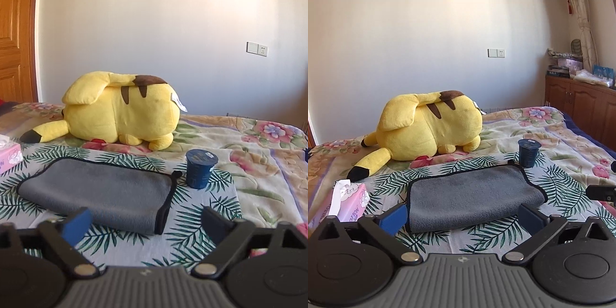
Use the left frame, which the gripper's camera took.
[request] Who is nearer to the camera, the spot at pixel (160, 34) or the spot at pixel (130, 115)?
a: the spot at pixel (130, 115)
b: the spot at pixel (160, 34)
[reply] a
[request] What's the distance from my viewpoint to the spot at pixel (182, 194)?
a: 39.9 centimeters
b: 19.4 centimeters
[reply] a
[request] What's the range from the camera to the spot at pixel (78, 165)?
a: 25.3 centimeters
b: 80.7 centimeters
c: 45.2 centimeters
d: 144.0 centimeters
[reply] c
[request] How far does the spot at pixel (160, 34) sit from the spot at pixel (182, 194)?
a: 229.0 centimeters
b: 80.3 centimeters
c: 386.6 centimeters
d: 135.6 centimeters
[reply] d
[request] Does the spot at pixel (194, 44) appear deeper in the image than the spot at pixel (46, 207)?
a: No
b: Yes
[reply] b
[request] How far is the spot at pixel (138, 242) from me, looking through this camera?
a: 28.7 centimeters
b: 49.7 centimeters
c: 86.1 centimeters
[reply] a
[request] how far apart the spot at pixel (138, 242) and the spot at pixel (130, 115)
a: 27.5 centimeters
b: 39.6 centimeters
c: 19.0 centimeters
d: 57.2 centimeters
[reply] b
